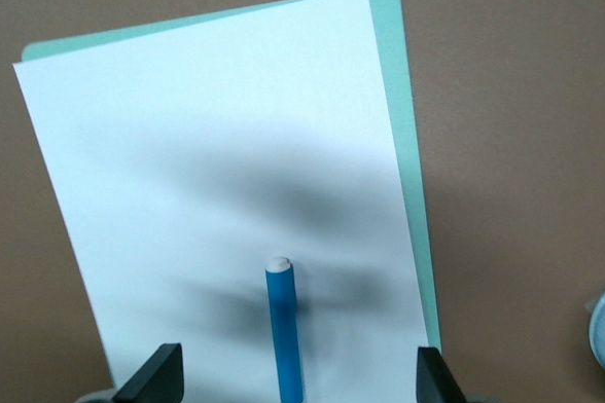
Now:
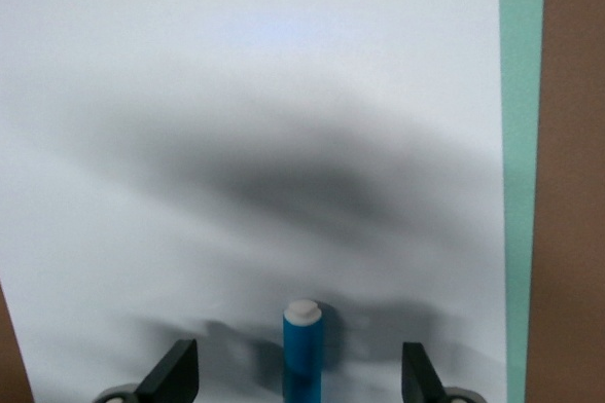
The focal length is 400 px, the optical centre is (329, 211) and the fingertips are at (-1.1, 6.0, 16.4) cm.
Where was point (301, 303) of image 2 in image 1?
[277, 259]
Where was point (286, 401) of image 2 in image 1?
[273, 328]
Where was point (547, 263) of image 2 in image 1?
[438, 220]
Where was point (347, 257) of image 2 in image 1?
[306, 227]
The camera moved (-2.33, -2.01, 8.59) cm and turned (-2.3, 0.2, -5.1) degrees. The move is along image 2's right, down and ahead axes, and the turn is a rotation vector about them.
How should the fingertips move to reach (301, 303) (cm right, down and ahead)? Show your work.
Same point in image 1: (277, 259)
Lens distortion: small
Without the rotation = (277, 259) rotated by (2.3, -0.2, 5.1) degrees = (272, 238)
Shift in y = 238 - 303 = -65 px
Pixels from centre = 238 - 211 = 27 px
Depth = (focal length * move down - pixels from centre * move ahead) / shift = (400 * (-2.01) - 27 * 8.59) / (-65) = (-804 - 231.93) / (-65) = -1035.93 / (-65) = 15.9 cm
Right of the camera = (x - centre x) * depth / focal length = (301 - 329) * 15.9 / 400 = -1.1 cm
Down from the camera = (y - centre y) * depth / focal length = (303 - 211) * 15.9 / 400 = 3.7 cm
Offset = (right, down, depth) - fingertips = (-1.1, 3.7, 15.9) - (-1.1, 6.0, 16.4) = (0.0, -2.3, -0.5) cm
Between the fingers? no
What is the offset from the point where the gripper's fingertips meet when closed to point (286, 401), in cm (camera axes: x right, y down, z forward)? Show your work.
Same point in image 1: (273, 328)
Lens distortion: small
Without the rotation = (273, 328) rotated by (2.3, -0.2, 5.1) degrees = (263, 305)
Shift in y = 305 - 401 = -96 px
Pixels from centre = 305 - 211 = 94 px
Depth = (focal length * move down - pixels from centre * move ahead) / shift = (400 * (-2.01) - 94 * 8.59) / (-96) = (-804 - 807.46) / (-96) = -1611.46 / (-96) = 16.8 cm
Right of the camera = (x - centre x) * depth / focal length = (286 - 329) * 16.8 / 400 = -1.8 cm
Down from the camera = (y - centre y) * depth / focal length = (401 - 211) * 16.8 / 400 = 8.0 cm
Offset = (right, down, depth) - fingertips = (-1.8, 8.0, 16.8) - (-1.1, 6.0, 16.4) = (-0.7, 2.0, 0.4) cm
Between the fingers? no
